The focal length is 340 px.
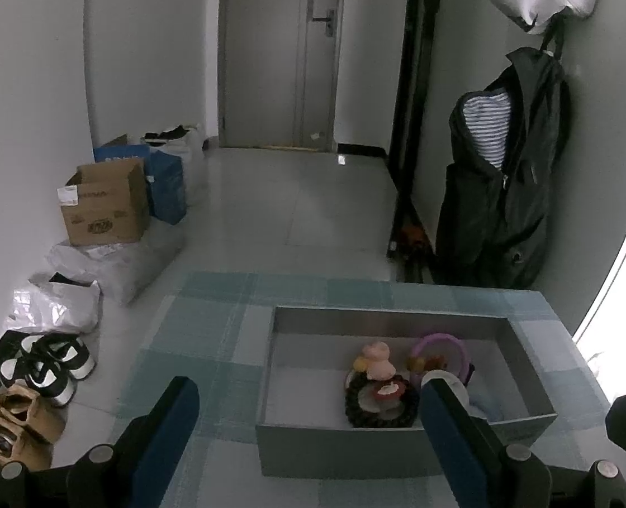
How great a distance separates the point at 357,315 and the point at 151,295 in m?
0.892

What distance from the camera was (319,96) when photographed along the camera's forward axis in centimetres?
222.3

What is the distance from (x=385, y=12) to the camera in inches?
73.12

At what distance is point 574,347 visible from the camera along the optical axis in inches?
11.20

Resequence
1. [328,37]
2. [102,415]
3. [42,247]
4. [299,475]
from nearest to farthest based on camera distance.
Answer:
1. [299,475]
2. [102,415]
3. [42,247]
4. [328,37]

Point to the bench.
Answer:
(219,340)

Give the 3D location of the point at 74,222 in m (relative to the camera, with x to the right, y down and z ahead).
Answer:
(-0.736, -0.121, 0.885)

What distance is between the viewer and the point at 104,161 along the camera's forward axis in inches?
38.02

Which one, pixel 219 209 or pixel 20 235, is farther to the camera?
pixel 219 209

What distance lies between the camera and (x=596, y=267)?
1.232ft

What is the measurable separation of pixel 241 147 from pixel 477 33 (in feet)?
6.434

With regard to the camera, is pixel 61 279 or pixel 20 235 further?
pixel 61 279

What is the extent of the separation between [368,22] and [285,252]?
5.824ft

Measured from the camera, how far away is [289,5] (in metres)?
1.884

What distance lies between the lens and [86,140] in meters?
0.996

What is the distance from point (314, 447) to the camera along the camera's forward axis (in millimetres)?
156

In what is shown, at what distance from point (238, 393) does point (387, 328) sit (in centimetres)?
11.8

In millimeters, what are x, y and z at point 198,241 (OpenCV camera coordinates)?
(-425, -51, 1234)
